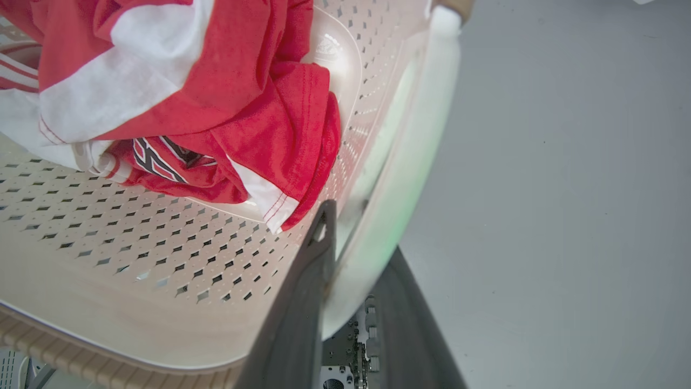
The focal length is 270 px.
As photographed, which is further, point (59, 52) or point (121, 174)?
point (121, 174)

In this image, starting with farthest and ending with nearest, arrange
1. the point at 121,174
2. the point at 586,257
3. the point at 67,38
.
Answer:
the point at 586,257
the point at 121,174
the point at 67,38

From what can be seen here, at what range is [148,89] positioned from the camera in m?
0.178

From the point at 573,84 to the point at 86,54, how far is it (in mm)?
548

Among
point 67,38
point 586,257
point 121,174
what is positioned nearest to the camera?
point 67,38

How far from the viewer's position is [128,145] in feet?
0.732

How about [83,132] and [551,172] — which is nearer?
[83,132]

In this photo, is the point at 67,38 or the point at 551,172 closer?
the point at 67,38

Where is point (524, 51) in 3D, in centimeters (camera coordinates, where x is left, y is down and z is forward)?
(-26.3, -20.6, 37.3)

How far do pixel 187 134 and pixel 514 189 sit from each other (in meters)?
0.386

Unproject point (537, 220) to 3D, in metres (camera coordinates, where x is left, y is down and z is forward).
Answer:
(-0.263, 0.037, 0.352)

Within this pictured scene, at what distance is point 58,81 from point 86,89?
0.054ft

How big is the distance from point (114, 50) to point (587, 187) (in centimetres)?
51.7

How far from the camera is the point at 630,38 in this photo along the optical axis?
36.1 cm

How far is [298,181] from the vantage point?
224 mm

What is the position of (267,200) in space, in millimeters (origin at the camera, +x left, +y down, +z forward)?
(64, 6, 224)

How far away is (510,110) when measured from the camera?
0.366 meters

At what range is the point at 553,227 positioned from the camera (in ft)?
1.151

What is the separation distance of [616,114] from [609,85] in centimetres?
4.4

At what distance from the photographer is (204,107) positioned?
184 mm

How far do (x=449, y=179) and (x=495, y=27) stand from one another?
0.767 ft

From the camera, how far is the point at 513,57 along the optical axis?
37.3 centimetres

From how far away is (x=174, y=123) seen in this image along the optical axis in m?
0.190
